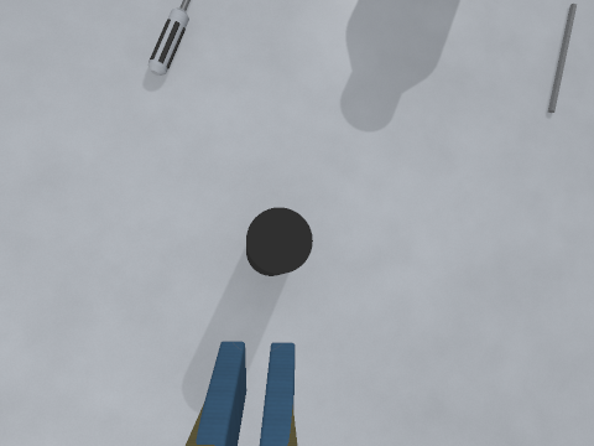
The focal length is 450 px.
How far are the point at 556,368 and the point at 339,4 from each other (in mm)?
260

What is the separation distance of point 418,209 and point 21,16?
10.08 inches

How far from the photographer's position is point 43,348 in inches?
9.28

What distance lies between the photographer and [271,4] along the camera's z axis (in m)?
0.276

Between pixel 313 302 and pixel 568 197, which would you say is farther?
pixel 568 197

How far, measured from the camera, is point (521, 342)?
0.265m

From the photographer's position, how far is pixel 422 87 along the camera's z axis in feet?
0.918

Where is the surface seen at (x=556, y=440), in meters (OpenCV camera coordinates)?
(0.153, 0.128, 0.260)

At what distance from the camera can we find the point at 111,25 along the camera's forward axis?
0.263 meters

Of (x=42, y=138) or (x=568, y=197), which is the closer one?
(x=42, y=138)

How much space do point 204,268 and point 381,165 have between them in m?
0.121

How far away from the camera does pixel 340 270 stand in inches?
10.18

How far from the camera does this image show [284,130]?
0.266m

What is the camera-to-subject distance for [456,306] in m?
0.264

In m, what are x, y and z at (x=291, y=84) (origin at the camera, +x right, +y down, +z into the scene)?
(-0.003, -0.084, 0.270)

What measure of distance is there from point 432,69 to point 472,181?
0.247 feet
